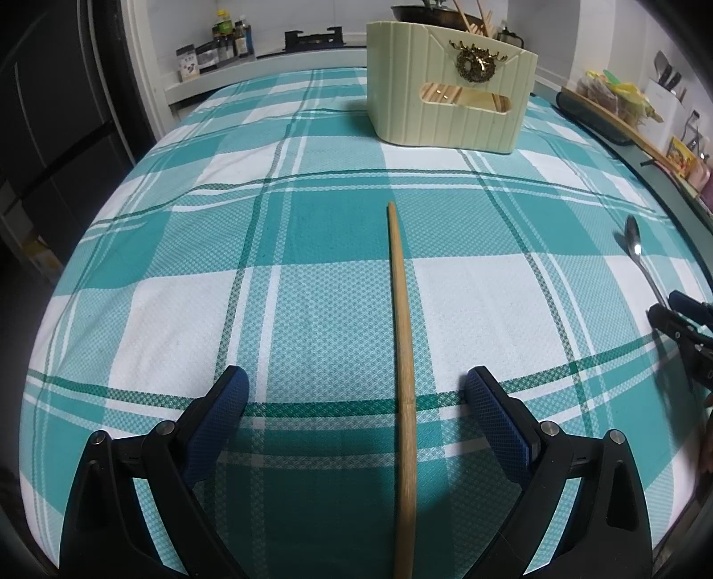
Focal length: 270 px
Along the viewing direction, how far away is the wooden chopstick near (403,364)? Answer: Roughly 11.2 cm.
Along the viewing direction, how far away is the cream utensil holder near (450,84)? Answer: Roughly 17.7 cm.
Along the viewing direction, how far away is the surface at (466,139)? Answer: Roughly 22.5 cm.
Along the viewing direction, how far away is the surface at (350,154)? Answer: Roughly 22.2 cm.
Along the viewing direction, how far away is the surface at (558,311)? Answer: Roughly 12.6 cm.
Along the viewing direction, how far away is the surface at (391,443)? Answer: Roughly 9.6 cm.
